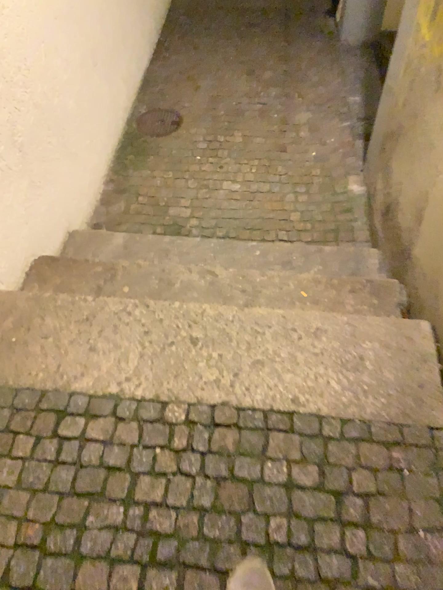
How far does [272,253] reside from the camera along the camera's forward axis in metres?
2.21

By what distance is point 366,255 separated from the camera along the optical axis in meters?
2.22

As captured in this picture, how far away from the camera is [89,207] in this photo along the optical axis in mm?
2576

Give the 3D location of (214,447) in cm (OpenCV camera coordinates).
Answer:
(-1, 40, 124)

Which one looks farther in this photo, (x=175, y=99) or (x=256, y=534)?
(x=175, y=99)

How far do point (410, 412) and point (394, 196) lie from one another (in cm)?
94

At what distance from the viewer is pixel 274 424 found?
1278 millimetres

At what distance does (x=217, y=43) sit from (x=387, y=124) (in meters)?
2.25

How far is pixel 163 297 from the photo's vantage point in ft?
5.79

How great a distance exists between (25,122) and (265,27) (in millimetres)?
2846

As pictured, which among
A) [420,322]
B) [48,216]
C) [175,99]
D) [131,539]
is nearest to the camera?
[131,539]

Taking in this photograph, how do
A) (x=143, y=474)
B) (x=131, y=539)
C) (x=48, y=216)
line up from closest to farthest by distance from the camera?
(x=131, y=539), (x=143, y=474), (x=48, y=216)

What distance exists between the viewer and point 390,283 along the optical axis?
1.82 meters

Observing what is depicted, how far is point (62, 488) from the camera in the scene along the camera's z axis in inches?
46.2

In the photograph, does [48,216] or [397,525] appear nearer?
[397,525]

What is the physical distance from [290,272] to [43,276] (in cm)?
98

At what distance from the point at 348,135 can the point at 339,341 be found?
1.94m

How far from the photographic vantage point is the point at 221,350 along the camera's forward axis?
4.72 ft

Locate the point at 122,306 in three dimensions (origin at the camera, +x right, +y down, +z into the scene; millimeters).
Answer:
(-314, 56, 1574)

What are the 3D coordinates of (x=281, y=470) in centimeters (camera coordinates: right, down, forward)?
(15, 44, 119)

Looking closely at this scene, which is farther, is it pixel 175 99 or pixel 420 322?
pixel 175 99

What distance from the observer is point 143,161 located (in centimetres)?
291

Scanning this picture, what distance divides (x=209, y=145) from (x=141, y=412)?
6.80 ft
